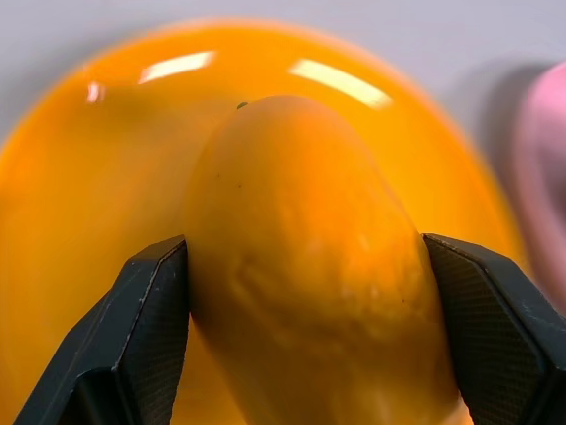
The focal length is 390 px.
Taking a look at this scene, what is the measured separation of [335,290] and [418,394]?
2.6 cm

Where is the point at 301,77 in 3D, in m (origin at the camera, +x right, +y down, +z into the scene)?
(0.008, -0.061, 0.178)

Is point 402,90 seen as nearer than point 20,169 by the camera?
No

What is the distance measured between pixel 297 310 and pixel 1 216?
10.3cm

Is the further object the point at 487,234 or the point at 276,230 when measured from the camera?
the point at 487,234

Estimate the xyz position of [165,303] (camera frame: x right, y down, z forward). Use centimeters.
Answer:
(-2.3, 1.8, 7.5)

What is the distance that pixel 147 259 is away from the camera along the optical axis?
0.076m

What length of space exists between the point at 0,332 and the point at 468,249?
12.6 centimetres

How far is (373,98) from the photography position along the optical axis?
7.41 inches

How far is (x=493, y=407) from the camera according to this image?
0.067 m

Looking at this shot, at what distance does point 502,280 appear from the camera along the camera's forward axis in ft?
0.233

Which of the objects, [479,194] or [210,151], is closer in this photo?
[210,151]

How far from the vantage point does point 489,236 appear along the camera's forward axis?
0.587 ft

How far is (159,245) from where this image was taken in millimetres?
86

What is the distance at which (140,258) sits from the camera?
0.077 metres

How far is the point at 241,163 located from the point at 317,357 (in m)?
0.042

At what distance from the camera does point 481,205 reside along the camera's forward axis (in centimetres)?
18.4

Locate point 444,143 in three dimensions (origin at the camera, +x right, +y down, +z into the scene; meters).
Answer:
(0.078, -0.033, 0.190)

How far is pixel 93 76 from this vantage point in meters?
0.146

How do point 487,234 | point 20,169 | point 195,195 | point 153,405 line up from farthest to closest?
point 487,234, point 20,169, point 195,195, point 153,405

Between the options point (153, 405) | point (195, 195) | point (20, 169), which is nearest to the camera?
point (153, 405)

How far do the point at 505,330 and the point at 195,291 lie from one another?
0.061m
